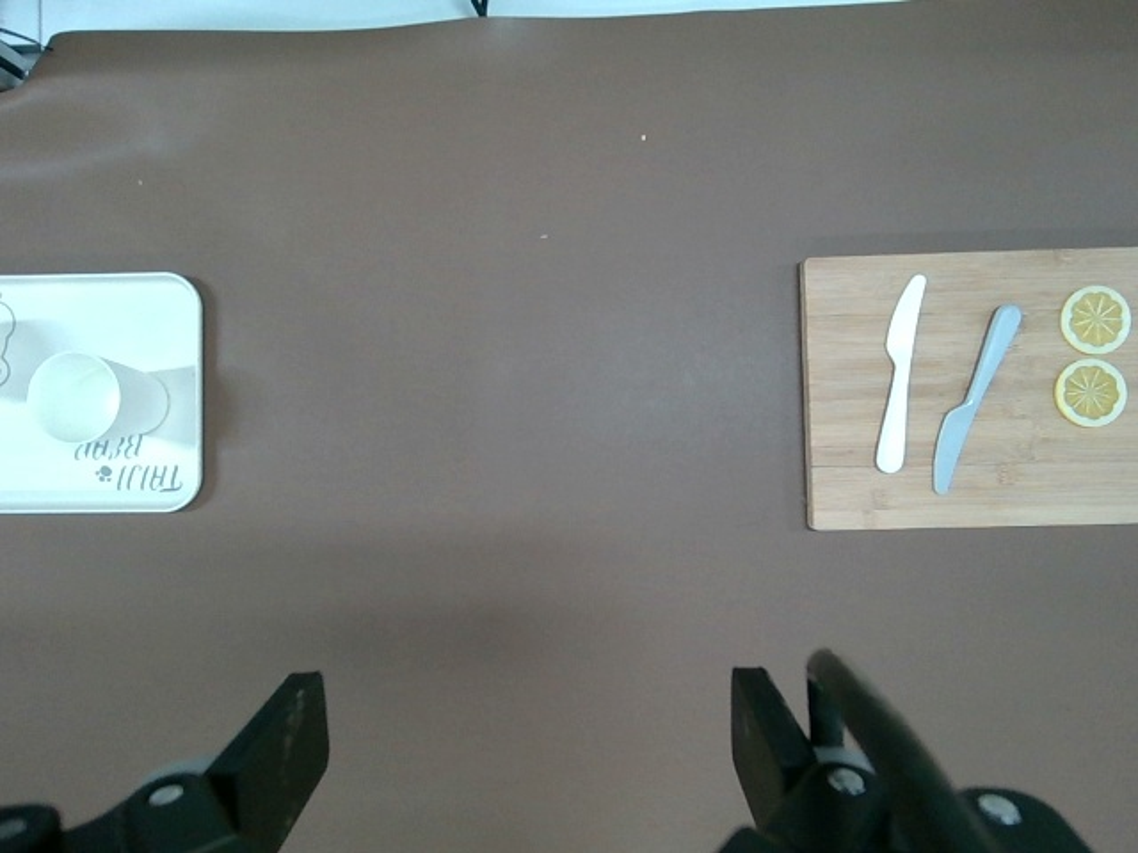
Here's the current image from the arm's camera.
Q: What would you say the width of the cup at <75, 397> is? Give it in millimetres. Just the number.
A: 67
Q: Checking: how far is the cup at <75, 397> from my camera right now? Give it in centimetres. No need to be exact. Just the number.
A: 57
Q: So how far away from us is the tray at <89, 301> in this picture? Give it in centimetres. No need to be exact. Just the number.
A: 64
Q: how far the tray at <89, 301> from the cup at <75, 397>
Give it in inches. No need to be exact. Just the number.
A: 5
